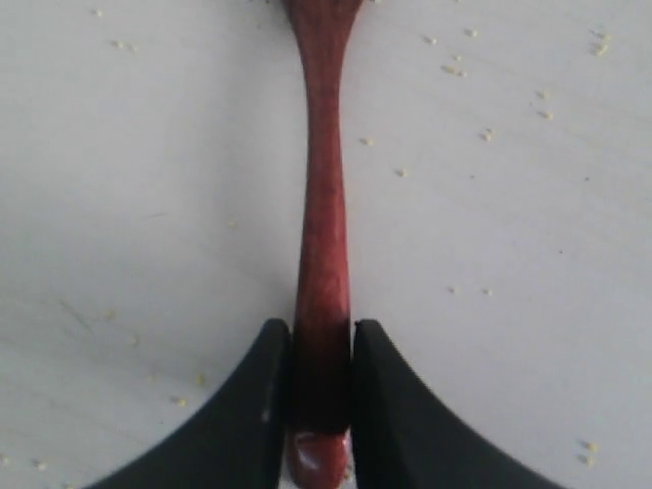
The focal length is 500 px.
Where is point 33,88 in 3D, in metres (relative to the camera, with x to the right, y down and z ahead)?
(-0.081, -0.038, 0.142)

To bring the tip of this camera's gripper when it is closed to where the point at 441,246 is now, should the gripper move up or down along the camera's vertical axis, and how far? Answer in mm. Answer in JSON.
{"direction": "up", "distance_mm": 26}

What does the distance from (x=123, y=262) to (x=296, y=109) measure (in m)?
0.062

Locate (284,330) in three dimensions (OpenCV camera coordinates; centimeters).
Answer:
(-0.8, 2.3, 10.8)

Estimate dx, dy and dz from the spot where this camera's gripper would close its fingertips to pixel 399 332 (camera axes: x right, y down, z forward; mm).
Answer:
(20, -3, 11)

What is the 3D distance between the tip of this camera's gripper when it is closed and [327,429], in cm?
2.1

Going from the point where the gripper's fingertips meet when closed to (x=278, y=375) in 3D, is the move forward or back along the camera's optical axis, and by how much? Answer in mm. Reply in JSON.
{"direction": "back", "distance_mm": 30}

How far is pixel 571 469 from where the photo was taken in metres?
0.126

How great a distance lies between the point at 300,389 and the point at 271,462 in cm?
2.9

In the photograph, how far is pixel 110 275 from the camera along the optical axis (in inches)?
5.18

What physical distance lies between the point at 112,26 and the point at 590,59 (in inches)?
5.47

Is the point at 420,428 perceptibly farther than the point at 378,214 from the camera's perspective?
No

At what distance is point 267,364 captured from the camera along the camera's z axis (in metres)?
0.093

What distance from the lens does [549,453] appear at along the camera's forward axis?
12.7 centimetres

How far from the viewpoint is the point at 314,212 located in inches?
4.58

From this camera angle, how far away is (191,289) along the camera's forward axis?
13.1 cm

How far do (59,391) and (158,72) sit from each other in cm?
8.8

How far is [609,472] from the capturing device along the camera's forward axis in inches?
4.96

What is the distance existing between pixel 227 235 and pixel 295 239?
0.018 m

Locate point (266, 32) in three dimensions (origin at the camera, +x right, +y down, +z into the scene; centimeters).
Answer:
(-1.7, -5.5, 14.6)

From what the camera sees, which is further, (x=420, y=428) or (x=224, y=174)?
(x=224, y=174)

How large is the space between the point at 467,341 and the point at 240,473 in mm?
84

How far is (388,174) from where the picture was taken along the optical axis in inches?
5.49

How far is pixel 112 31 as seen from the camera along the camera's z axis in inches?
5.74

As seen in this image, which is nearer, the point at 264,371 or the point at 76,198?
the point at 264,371
